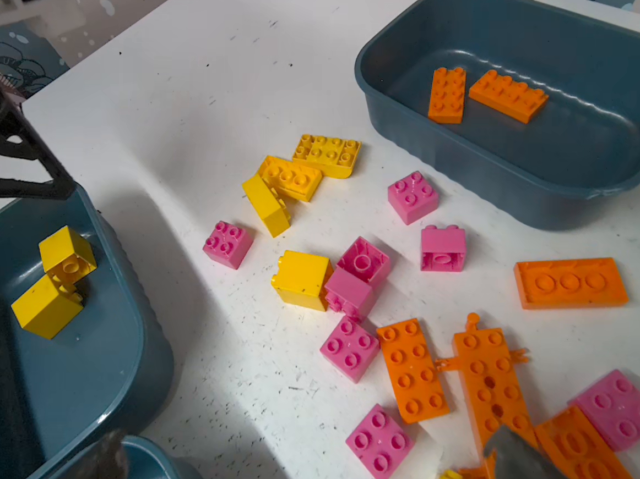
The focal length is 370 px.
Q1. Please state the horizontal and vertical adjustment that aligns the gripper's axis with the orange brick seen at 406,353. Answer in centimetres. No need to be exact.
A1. It's 7 cm right and 10 cm down.

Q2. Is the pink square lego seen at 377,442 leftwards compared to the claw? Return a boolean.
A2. False

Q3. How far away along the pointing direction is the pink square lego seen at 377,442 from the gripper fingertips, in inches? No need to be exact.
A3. Approx. 4 in.

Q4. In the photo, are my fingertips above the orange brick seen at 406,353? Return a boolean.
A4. False.

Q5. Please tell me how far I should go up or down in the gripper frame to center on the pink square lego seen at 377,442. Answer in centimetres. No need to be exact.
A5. You'd move 13 cm down.

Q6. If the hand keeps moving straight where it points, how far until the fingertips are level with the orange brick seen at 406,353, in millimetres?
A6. Something like 142 mm.

